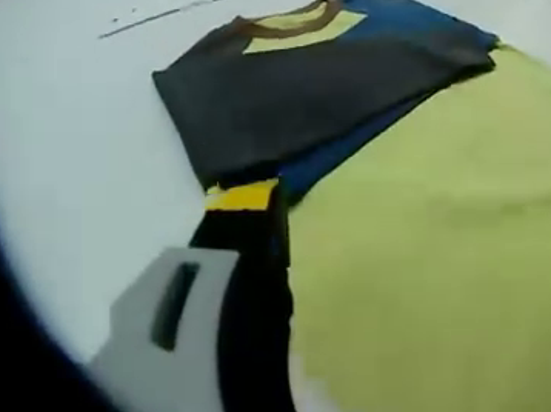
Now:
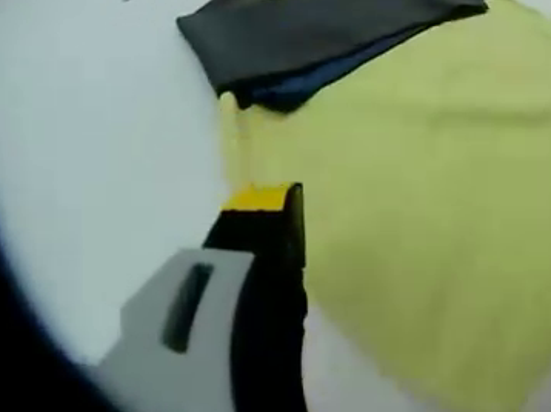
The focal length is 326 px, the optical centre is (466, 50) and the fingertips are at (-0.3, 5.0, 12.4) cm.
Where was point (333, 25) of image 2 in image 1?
[325, 93]
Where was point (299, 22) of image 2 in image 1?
[287, 88]
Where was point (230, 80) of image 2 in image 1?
[213, 168]
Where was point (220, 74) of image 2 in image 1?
[201, 156]
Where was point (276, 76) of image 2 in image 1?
[266, 164]
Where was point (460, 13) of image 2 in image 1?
[467, 73]
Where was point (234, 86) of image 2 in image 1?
[220, 177]
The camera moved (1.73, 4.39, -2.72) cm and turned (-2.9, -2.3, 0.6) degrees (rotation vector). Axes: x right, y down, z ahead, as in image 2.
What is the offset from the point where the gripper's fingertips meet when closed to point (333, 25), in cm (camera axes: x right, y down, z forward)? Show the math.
Same point in image 1: (325, 93)
Lens distortion: too large to triangulate
Estimated depth ≈ 26.9 cm
Right of the camera ≈ -11.7 cm
Down from the camera ≈ -2.2 cm
From the fingertips = (right, down, depth) - fingertips = (-11.7, -2.2, 26.9) - (-0.3, 5.0, 12.4) = (-11.4, -7.2, 14.5) cm
If I closed now, would that point be between the fingertips? no
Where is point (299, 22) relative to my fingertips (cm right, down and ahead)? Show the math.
Same point in image 1: (287, 88)
Lens distortion: too large to triangulate
Estimated depth ≈ 26.2 cm
Right of the camera ≈ -14.8 cm
Down from the camera ≈ -2.5 cm
From the fingertips = (right, down, depth) - fingertips = (-14.8, -2.5, 26.2) - (-0.3, 5.0, 12.4) = (-14.5, -7.5, 13.8) cm
If I closed now, would that point be between the fingertips? no
